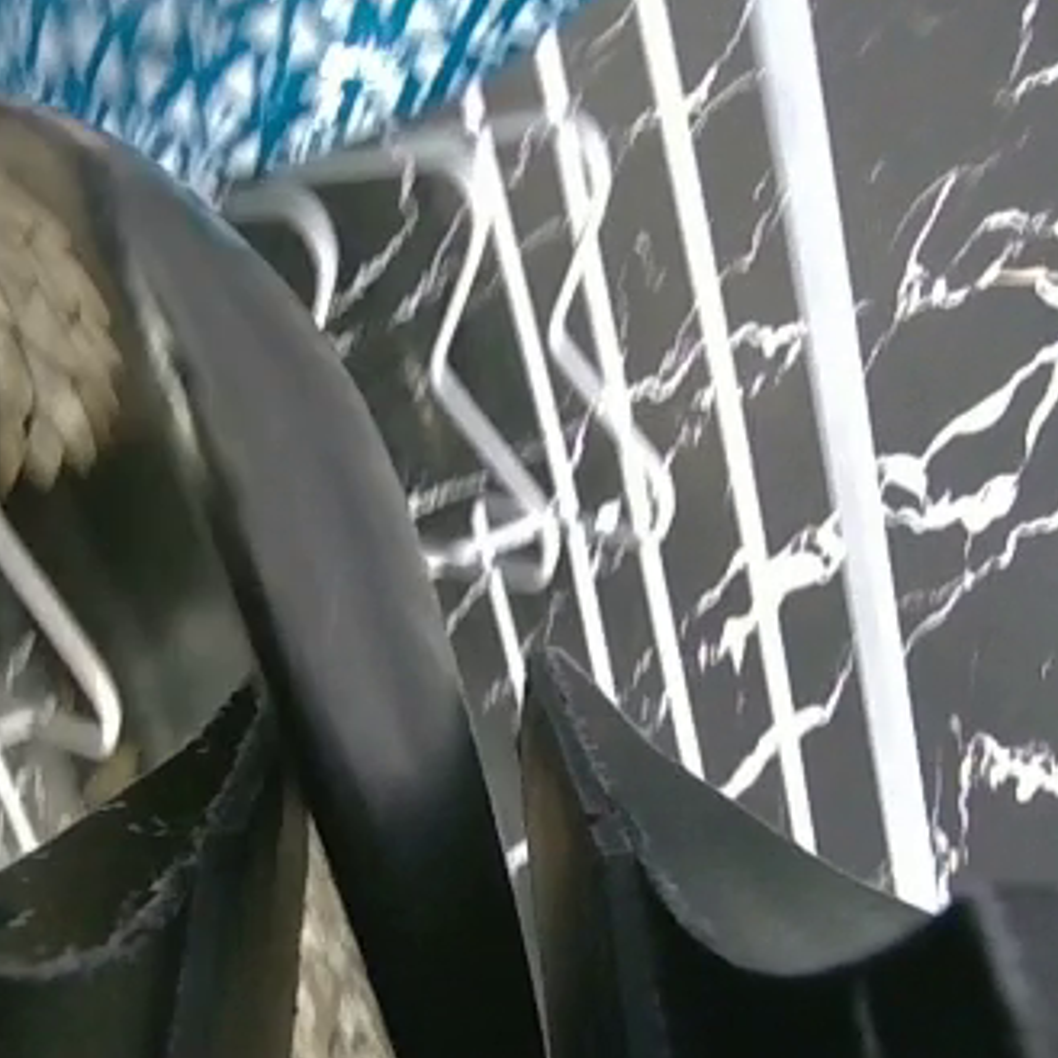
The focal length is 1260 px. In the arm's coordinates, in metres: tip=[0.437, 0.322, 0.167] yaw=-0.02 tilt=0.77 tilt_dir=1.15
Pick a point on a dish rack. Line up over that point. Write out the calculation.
Dish rack: at (506, 541)
Spot straight below the gripper: (185, 478)
Offset right in the picture ≈ 0.082 m
Offset up in the picture ≈ -0.021 m
Picture right, in the arm's axes = (cos(yaw), sin(yaw)) = (cos(-0.02), sin(-0.02)) = (1.000, -0.020)
Picture up, in the arm's axes = (-sin(yaw), cos(yaw)) = (0.020, 1.000)
Move = offset right × picture right + offset up × picture up = 0.082 × (1.000, -0.020) + (-0.021) × (0.020, 1.000) = (0.082, -0.023) m
Goal = tip + move = (0.437, 0.322) + (0.082, -0.023) = (0.519, 0.299) m
Length of the move = √(0.082² + (-0.023)²) = 0.085 m
Already lined up (within 0.02 m)? 0.085 ≥ 0.02, so no
